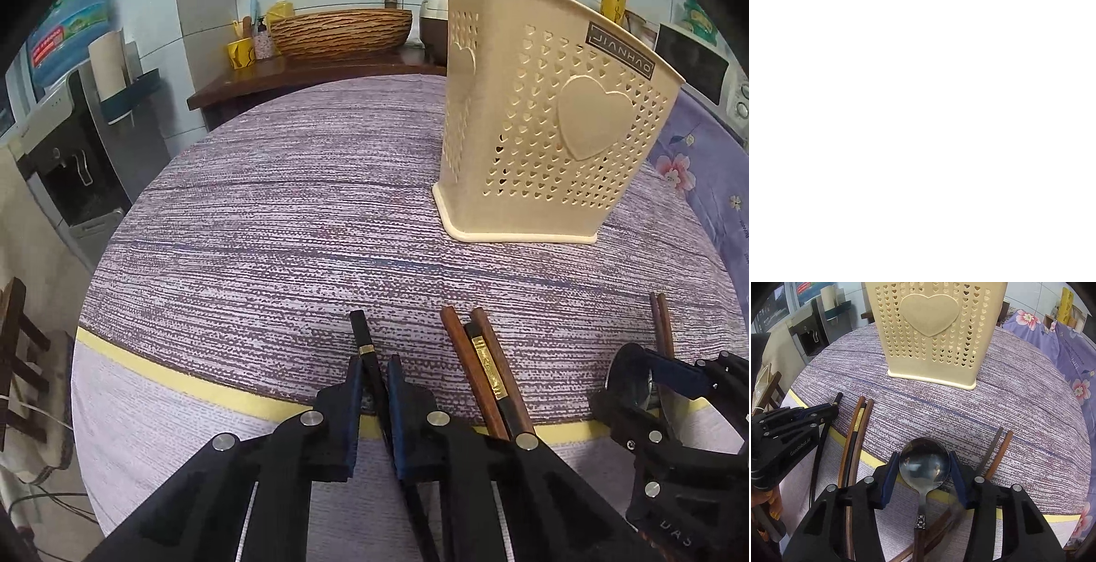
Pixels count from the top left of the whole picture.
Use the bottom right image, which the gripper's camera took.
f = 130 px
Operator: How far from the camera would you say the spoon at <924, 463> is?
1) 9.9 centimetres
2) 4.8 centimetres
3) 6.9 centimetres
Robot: 1) 9.9 centimetres
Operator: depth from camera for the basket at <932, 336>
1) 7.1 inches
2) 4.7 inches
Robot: 2) 4.7 inches
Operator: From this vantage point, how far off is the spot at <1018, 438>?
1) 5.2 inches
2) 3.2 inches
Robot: 1) 5.2 inches
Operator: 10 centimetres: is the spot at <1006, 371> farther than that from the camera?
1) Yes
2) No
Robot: 1) Yes
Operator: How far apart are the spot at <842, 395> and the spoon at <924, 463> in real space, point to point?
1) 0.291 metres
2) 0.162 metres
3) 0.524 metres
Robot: 2) 0.162 metres
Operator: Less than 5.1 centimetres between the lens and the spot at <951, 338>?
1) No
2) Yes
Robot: 1) No
